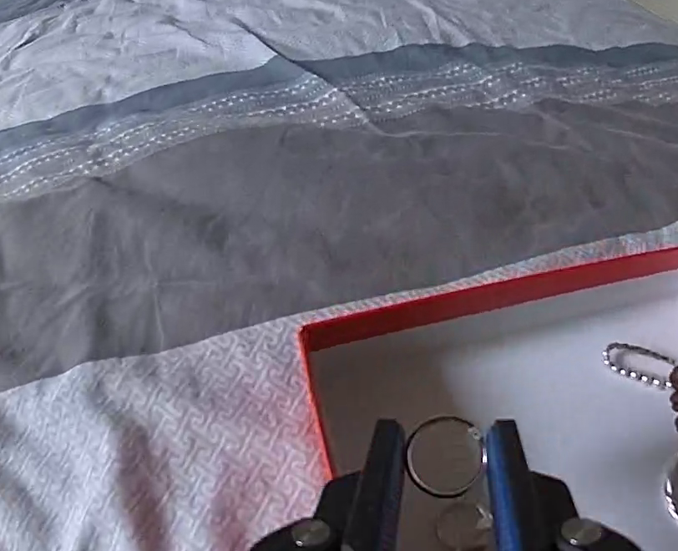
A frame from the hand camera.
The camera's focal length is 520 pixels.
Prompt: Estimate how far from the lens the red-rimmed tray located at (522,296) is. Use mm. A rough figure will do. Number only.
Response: 187

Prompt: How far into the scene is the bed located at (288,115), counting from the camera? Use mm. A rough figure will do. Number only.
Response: 331

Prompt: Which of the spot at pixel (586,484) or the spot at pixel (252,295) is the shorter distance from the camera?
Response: spot at pixel (586,484)

